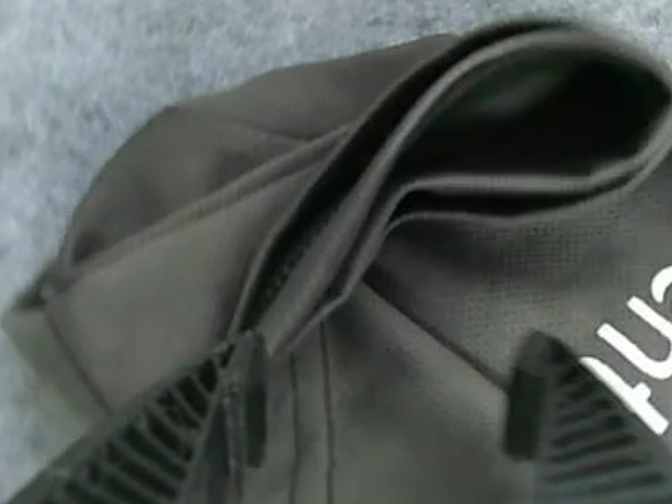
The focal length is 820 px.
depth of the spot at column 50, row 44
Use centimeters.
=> I'd estimate 19.9 centimeters.
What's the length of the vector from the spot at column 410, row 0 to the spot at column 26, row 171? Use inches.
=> Just about 3.9 inches.
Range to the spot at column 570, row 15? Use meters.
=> Close to 0.193 meters.
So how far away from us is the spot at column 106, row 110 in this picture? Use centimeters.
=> 19.5 centimeters.
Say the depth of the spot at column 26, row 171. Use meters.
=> Approximately 0.194 meters.
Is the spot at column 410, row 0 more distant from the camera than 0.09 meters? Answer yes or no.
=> yes
